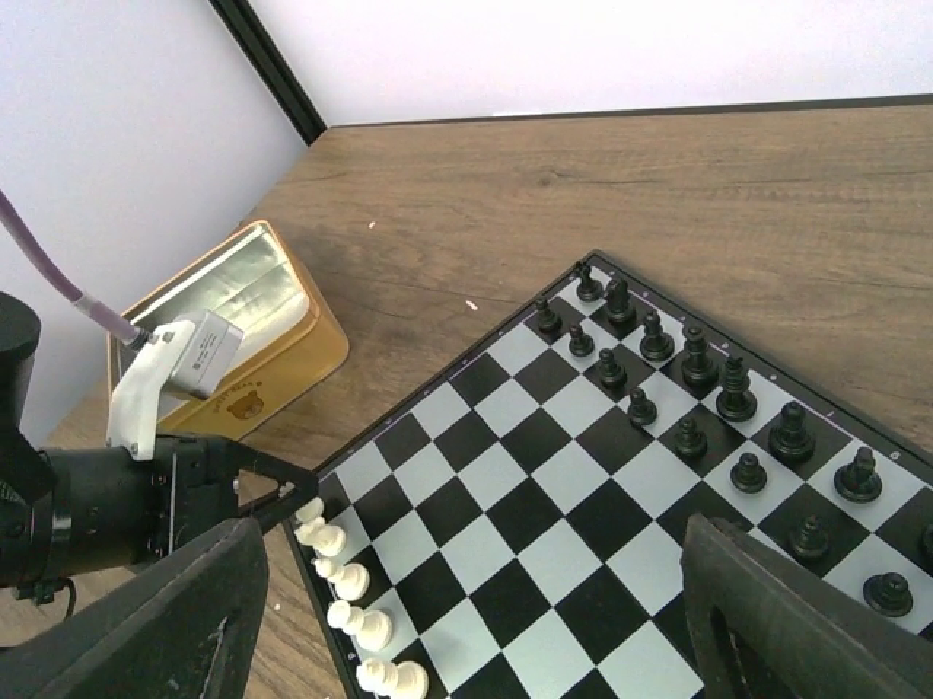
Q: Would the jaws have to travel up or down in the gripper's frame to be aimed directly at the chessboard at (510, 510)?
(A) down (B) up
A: A
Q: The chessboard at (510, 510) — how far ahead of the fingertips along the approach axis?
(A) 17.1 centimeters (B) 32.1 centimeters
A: A
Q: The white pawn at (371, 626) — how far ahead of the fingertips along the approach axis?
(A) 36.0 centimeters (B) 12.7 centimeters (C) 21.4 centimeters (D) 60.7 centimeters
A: B
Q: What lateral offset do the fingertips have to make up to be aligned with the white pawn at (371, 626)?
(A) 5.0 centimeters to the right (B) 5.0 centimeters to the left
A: B
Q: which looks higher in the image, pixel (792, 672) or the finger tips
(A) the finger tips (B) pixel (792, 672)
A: A
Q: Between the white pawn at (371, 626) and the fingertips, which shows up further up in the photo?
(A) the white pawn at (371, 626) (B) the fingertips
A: B
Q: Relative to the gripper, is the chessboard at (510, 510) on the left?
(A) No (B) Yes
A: A
